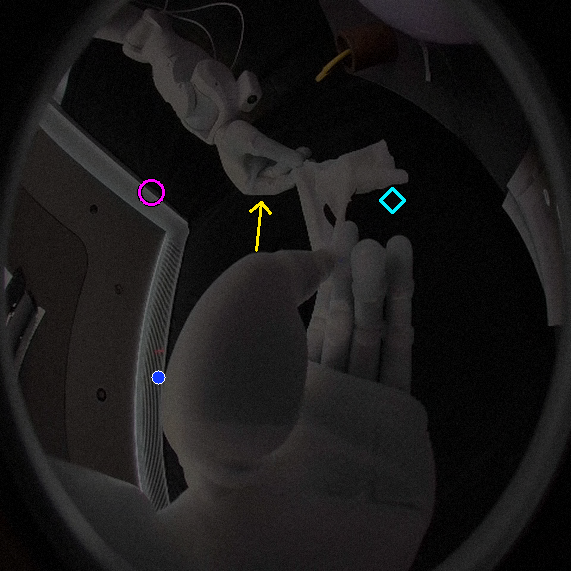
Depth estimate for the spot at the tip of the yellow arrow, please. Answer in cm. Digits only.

90.8

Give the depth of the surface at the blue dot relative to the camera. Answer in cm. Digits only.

90.0

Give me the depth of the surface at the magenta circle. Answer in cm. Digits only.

109.1

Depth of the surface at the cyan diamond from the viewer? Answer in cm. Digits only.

48.7

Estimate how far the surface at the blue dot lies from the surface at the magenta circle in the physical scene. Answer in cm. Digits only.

129.4

